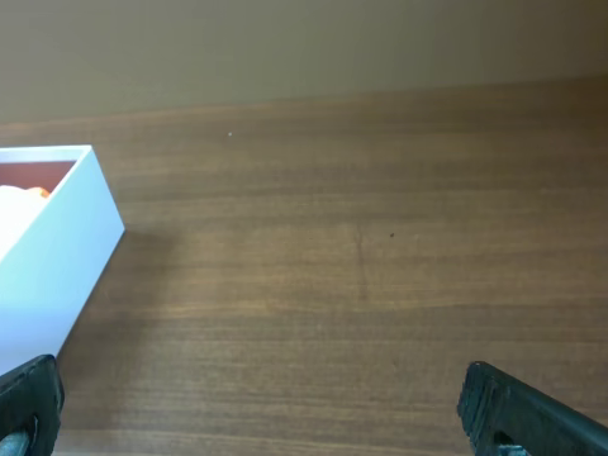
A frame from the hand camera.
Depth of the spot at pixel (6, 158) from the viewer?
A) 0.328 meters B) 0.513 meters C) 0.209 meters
A
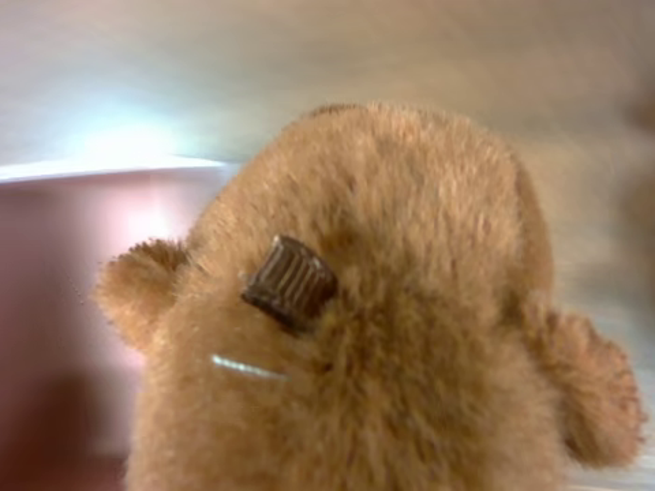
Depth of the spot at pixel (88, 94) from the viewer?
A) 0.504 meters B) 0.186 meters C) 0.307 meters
C
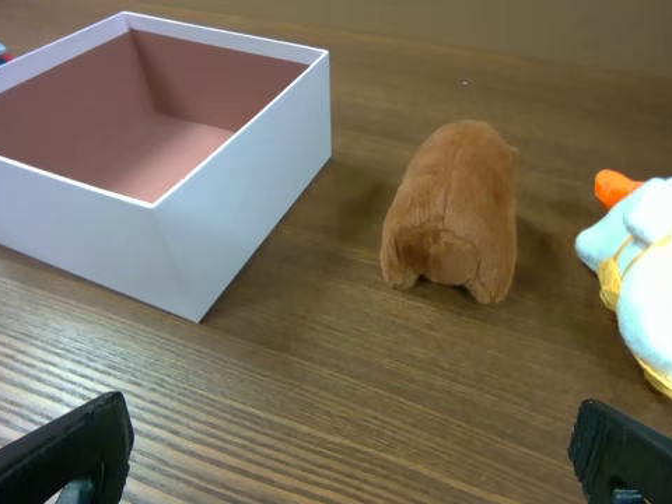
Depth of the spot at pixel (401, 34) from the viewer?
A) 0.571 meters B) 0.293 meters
A
